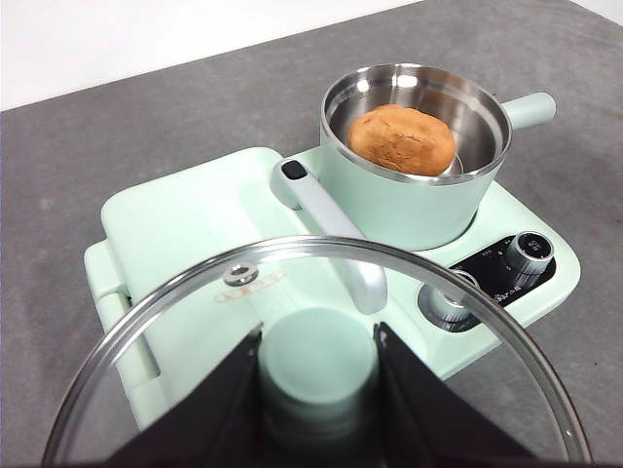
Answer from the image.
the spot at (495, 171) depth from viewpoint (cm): 34
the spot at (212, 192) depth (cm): 38
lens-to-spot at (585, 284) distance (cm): 44
